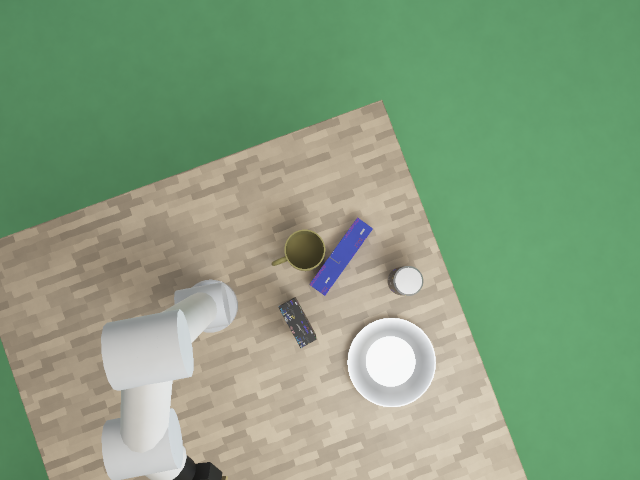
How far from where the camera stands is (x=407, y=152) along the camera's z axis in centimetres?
261.0

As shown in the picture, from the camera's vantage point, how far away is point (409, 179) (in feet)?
5.459

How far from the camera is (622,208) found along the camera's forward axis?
2612 mm

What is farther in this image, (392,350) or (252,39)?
(252,39)

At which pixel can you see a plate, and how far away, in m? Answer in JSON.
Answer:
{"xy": [391, 362], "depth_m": 1.631}

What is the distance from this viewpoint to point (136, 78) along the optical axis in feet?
8.558

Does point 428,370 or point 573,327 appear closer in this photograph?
point 428,370

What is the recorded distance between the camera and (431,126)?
2618 millimetres

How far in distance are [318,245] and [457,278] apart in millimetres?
1076

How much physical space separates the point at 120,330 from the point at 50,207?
71.83 inches

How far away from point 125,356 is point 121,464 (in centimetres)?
23.0

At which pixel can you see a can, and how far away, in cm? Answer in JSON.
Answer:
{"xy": [405, 281], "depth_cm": 152.6}

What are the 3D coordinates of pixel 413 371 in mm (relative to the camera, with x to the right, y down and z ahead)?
(219, 307, 1630)

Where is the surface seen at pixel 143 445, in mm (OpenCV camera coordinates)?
(-259, 301, 1022)

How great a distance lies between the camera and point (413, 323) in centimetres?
164.2

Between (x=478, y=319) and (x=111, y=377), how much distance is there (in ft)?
6.165

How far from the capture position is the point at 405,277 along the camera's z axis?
5.007 feet

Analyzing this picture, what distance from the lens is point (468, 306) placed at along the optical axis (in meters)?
2.577
